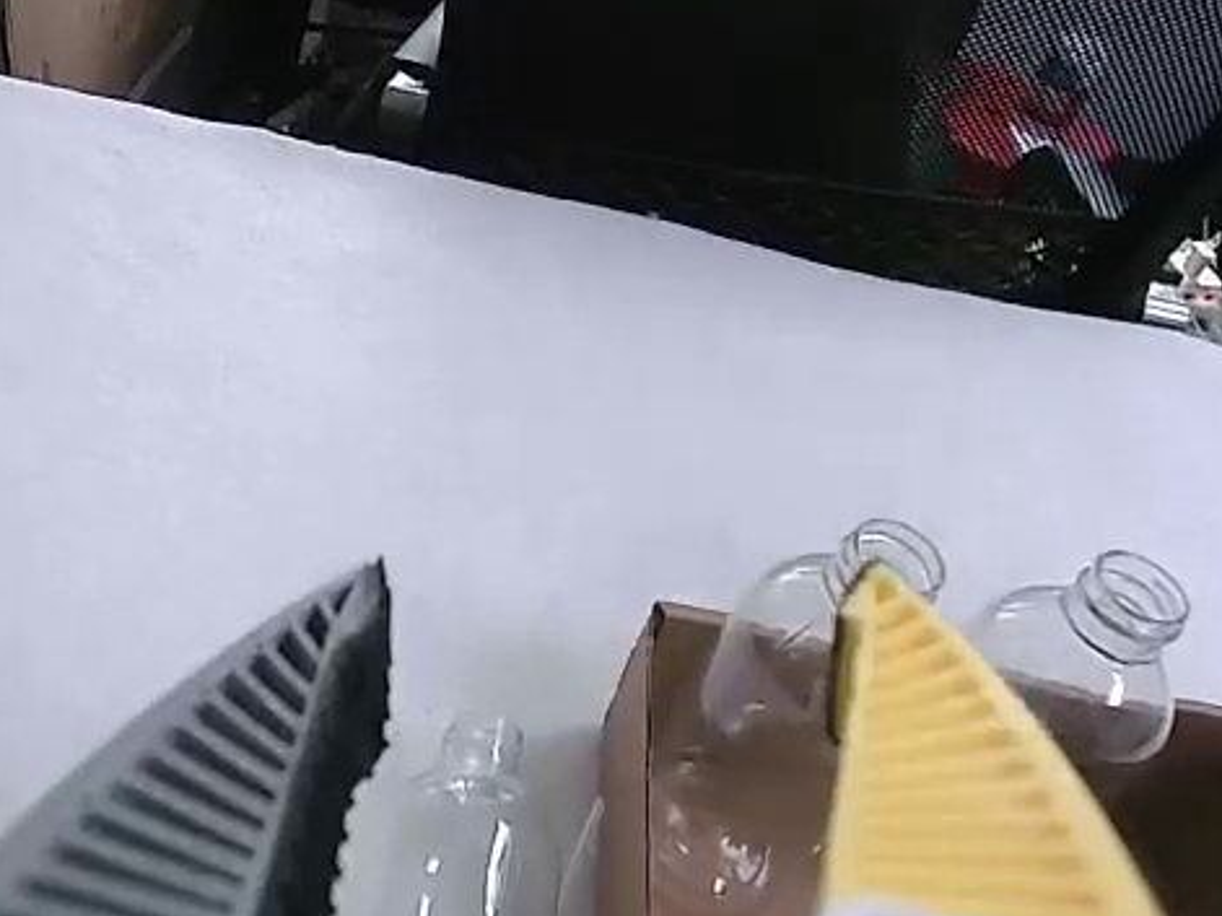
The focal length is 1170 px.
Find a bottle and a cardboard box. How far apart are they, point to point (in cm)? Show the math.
Bottle: at (470, 888), depth ~ 25.5 cm
Cardboard box: at (1215, 818), depth ~ 28.2 cm
Difference in the image plane ~ 17.9 cm
Depth difference = 28.2 - 25.5 = 2.7 cm
Distance = sqrt(difference in the image plane**2 + depth difference**2) = sqrt(17.9**2 + 2.7**2) = 18.1 cm
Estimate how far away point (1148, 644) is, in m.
0.22
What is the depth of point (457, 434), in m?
0.36
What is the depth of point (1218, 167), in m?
0.62
